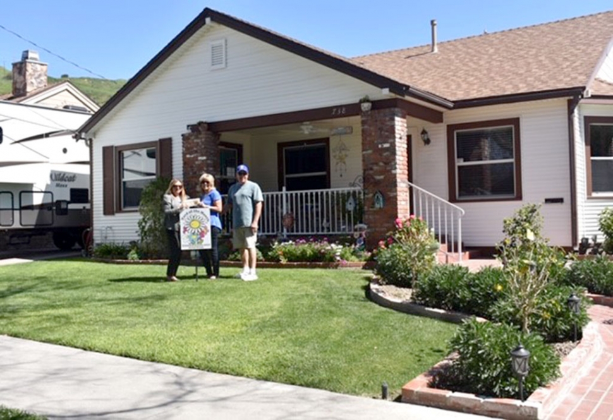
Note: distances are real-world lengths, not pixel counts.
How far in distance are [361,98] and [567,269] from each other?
16.9 feet

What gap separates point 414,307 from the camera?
6.95 meters

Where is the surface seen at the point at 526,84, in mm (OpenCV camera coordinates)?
(4400, -2507, 12133)

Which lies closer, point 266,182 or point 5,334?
point 5,334

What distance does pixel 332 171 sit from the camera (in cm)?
1501

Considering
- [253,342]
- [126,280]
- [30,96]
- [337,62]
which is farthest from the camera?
[30,96]

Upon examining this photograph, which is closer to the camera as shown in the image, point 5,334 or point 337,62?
point 5,334

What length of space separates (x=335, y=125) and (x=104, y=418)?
440 inches

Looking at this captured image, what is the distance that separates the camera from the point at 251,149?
1634cm

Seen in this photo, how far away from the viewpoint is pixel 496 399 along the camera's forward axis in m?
4.22

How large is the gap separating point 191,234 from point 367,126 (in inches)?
164

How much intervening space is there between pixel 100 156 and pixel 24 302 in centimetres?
842

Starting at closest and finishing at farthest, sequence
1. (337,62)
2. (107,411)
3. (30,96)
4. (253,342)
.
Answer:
(107,411) < (253,342) < (337,62) < (30,96)

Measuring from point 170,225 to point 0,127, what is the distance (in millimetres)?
8960

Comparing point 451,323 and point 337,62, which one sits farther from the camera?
point 337,62

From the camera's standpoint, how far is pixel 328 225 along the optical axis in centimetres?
1286

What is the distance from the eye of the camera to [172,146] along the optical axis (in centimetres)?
1461

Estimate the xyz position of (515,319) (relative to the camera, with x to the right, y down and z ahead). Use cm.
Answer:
(199, 105, 577)

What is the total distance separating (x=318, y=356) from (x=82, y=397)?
1.95 metres

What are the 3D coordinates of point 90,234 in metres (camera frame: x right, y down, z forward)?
(-5.76, 0.64, 16.12)

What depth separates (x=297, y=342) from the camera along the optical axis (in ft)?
18.8

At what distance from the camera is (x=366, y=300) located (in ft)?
25.2

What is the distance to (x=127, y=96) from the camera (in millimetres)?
15086
